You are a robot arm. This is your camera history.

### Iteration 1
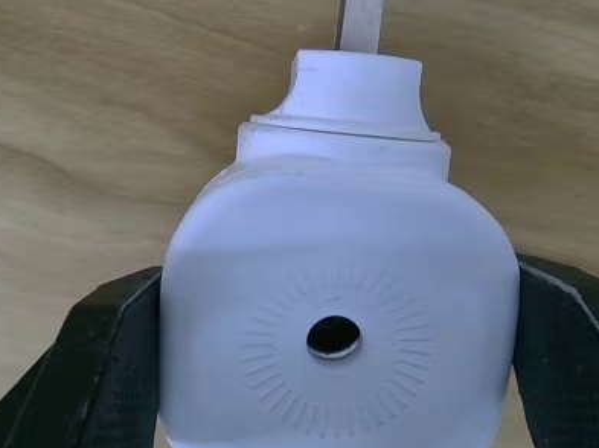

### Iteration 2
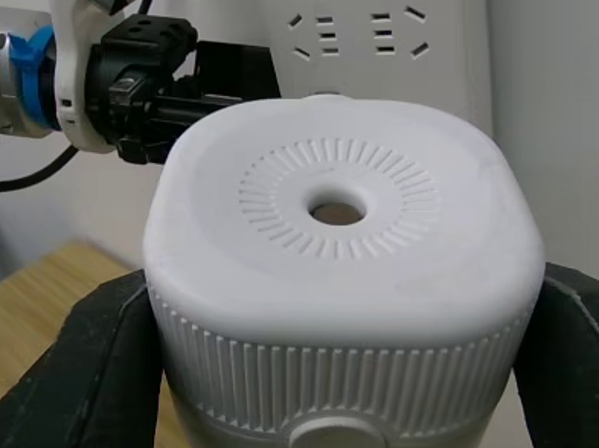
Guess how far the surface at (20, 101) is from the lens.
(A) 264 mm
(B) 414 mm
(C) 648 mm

(A) 264 mm

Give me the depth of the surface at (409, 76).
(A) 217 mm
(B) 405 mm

(A) 217 mm

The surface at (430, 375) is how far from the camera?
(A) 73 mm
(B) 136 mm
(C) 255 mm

(A) 73 mm

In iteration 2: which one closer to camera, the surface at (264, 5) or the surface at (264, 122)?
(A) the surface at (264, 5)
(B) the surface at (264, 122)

(B) the surface at (264, 122)

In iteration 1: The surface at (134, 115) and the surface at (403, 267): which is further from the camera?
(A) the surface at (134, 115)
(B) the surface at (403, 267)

(A) the surface at (134, 115)

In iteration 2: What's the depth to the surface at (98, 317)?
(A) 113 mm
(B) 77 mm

(B) 77 mm

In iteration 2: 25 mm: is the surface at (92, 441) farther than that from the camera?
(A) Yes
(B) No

(A) Yes

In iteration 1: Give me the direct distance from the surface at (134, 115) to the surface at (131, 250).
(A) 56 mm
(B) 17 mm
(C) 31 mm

(C) 31 mm

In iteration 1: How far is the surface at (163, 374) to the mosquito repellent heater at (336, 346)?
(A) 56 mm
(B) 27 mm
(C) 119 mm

(B) 27 mm

